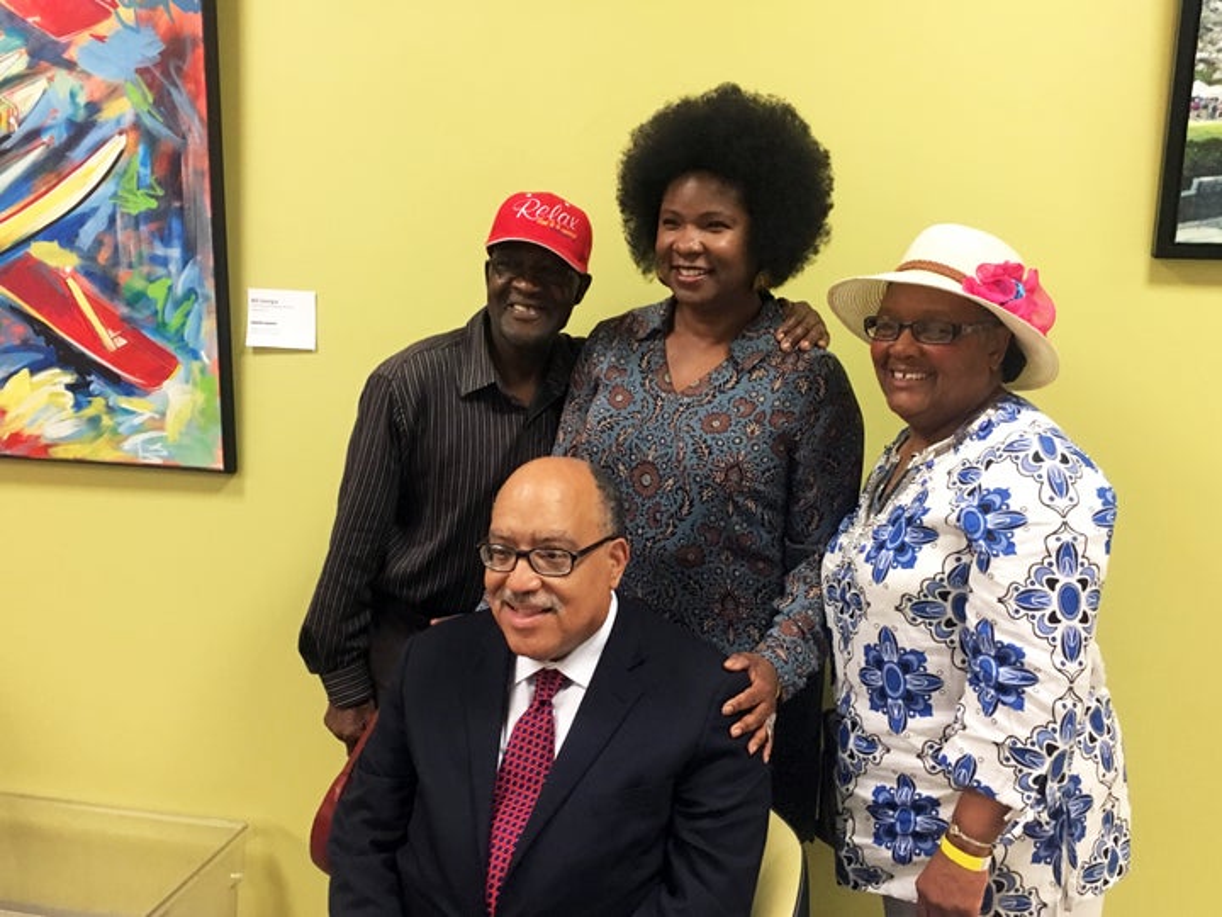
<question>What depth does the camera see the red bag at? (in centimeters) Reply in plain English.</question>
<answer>The scene depth at the red bag is 219 centimeters.</answer>
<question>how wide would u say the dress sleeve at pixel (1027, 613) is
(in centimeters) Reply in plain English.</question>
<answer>The dress sleeve at pixel (1027, 613) measures 16 centimeters across.</answer>
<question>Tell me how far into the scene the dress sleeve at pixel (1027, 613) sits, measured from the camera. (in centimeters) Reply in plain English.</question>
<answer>The camera sees the dress sleeve at pixel (1027, 613) at a depth of 174 centimeters.</answer>
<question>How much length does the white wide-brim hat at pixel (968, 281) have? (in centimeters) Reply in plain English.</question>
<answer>Based on the photo, the length of the white wide-brim hat at pixel (968, 281) is estimated at 30 centimeters.</answer>
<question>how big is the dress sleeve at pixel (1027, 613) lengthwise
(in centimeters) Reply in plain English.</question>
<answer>The object referred to as the dress sleeve at pixel (1027, 613) is roughly 48 centimeters long.</answer>
